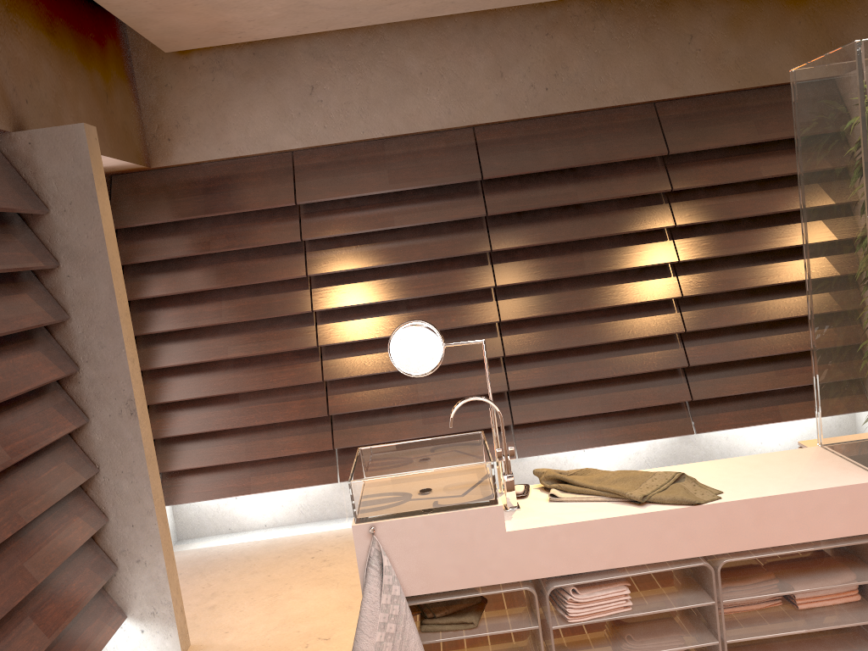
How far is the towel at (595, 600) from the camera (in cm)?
224.3
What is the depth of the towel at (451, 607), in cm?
231.8
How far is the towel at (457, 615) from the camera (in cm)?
227.5
